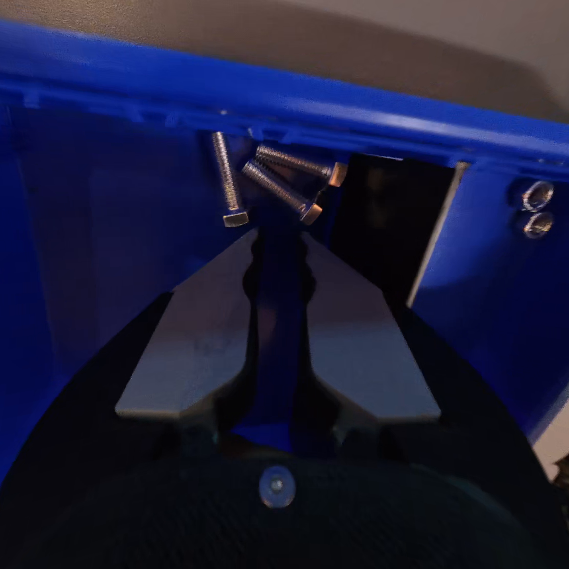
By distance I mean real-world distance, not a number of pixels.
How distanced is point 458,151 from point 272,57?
94 millimetres

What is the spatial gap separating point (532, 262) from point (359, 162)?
0.138 m

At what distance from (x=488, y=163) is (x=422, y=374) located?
0.054m

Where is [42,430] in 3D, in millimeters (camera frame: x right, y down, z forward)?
(-46, 27, 62)

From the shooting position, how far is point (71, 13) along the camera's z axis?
0.102 metres

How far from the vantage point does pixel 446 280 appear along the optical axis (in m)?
0.192

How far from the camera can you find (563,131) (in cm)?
4.8

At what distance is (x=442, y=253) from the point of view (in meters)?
0.181

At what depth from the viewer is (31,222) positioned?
13.1 cm

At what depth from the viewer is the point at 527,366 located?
0.652 feet

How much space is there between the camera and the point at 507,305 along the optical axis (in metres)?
0.208

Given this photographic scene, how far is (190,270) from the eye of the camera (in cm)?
15.7

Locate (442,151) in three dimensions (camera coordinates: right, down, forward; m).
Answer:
(0.031, -0.026, 0.061)

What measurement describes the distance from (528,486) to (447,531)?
0.020 meters

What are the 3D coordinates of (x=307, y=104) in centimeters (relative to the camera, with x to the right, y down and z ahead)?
(0.3, -2.3, 3.9)

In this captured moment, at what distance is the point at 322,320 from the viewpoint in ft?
0.285

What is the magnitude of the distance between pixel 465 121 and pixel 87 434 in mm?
83

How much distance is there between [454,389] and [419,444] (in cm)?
1.6
